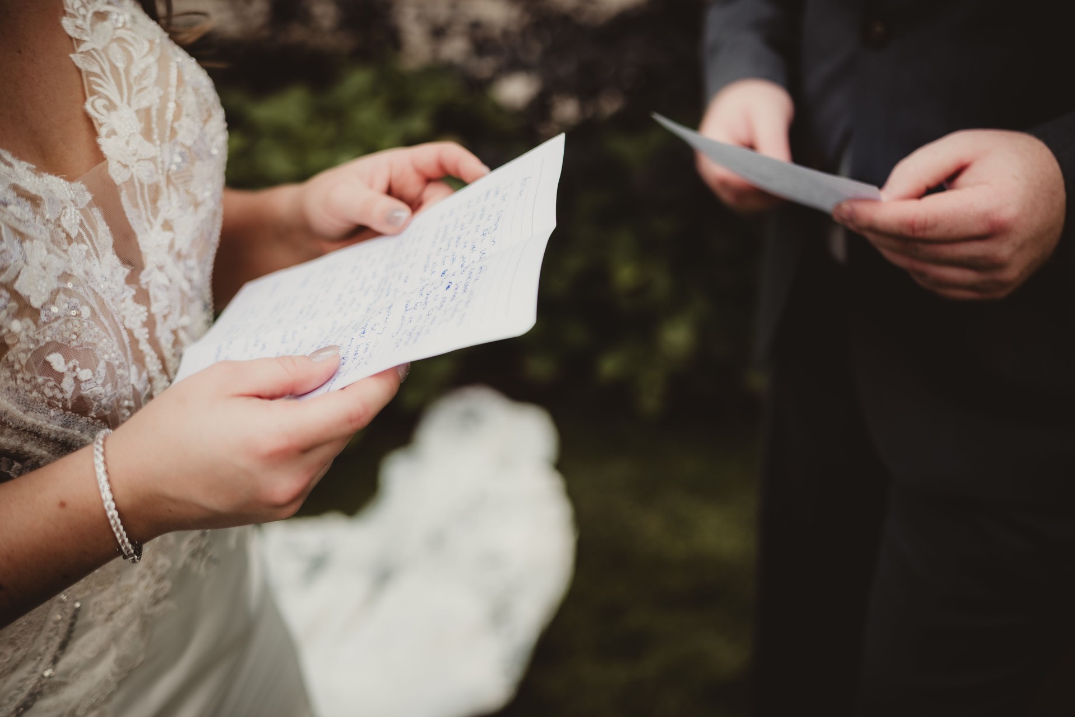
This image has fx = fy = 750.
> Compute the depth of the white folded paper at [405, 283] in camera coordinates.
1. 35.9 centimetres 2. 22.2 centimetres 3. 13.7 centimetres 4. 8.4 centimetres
1
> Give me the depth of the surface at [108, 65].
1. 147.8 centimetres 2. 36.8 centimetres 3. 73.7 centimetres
2
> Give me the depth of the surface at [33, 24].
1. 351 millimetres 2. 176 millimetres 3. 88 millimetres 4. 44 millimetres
1
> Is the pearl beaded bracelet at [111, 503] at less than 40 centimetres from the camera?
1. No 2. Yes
2
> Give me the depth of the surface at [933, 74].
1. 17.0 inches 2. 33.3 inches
1
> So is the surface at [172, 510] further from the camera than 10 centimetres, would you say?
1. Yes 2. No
1
